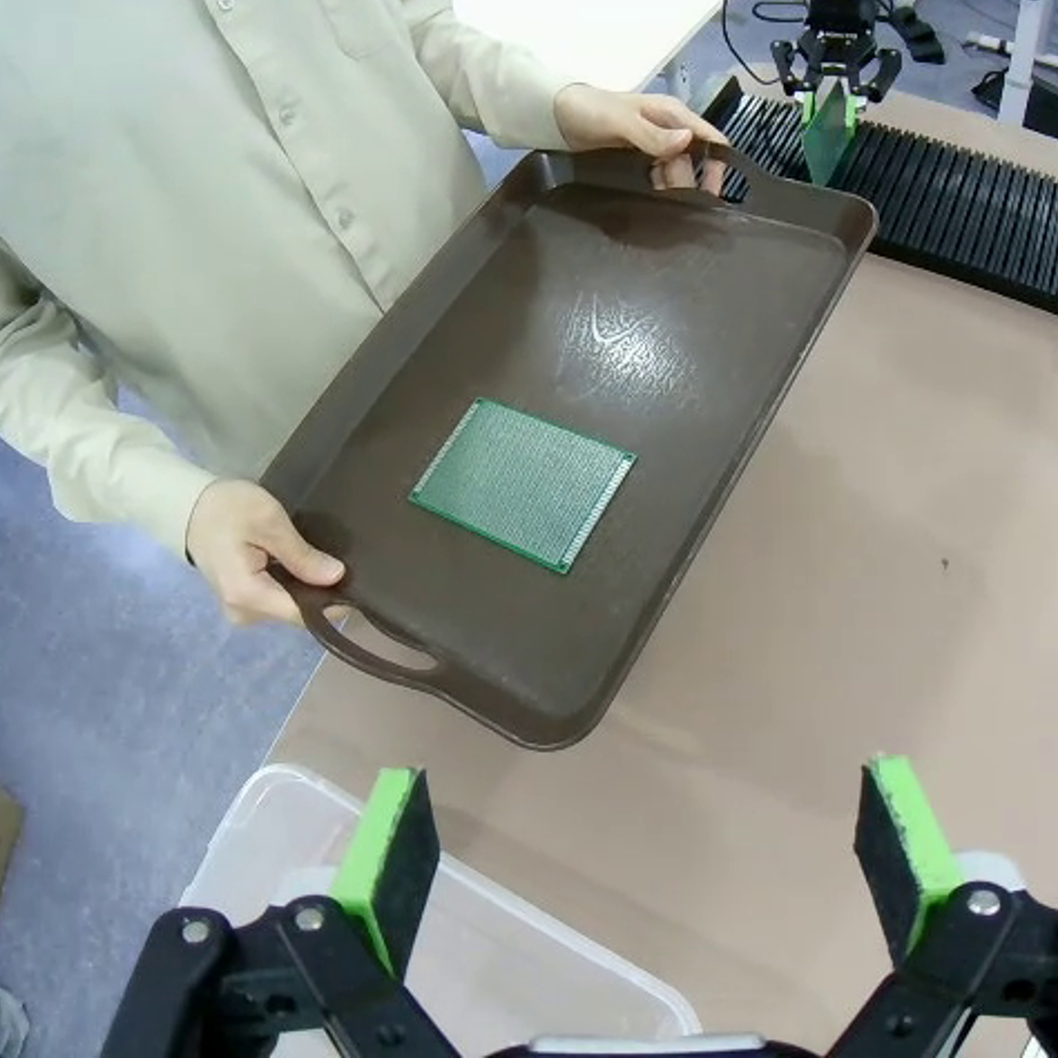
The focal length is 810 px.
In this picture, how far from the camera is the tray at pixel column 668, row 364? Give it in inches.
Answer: around 19.8in
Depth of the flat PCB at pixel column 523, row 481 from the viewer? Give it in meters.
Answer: around 0.488m
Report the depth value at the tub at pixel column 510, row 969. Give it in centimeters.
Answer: around 48.8cm
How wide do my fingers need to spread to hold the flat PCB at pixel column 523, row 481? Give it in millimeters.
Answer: around 83mm
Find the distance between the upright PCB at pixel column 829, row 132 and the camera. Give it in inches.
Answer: around 28.0in
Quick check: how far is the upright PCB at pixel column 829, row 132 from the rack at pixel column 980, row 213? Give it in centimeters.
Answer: around 16.8cm
